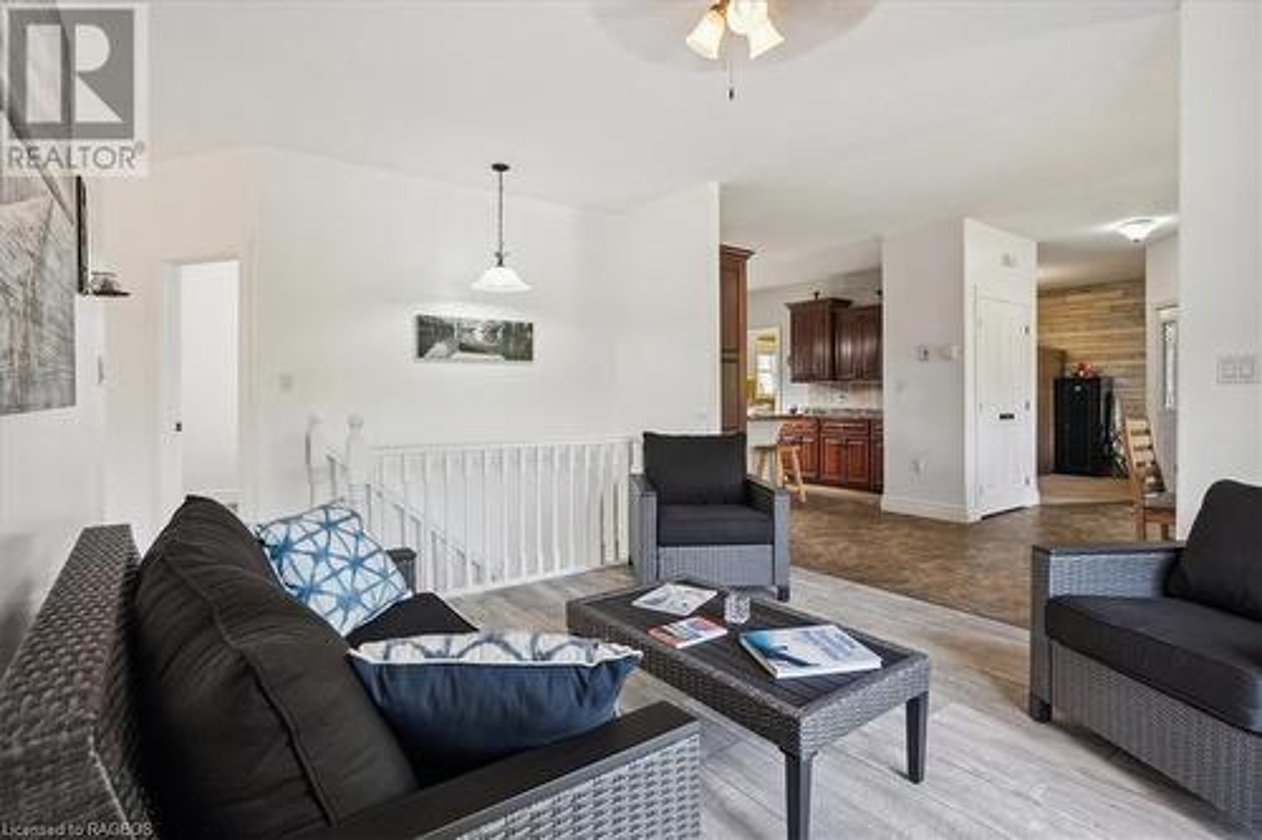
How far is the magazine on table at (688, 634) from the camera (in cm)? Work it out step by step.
Edges: (648, 633), (727, 630)
Physical span ≈ 23.6 cm
Span in pixels = √((727 − 648)² + (633 − 630)²) = 79 px
Focal length ≈ 630 px
Distance = focal length × physical span / span in pixels = 630 × 23.6 / 79 = 188.2 cm
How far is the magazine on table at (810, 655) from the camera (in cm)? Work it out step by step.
Edges: (739, 633), (882, 664)
Physical span ≈ 39.7 cm
Span in pixels = √((882 − 739)² + (664 − 633)²) = 146 px
Distance = focal length × physical span / span in pixels = 630 × 39.7 / 146 = 171.3 cm
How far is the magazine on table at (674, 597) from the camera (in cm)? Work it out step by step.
Edges: (631, 602), (717, 592)
Physical span ≈ 30.0 cm
Span in pixels = √((717 − 631)² + (602 − 592)²) = 87 px
Distance = focal length × physical span / span in pixels = 630 × 30.0 / 87 = 217.2 cm
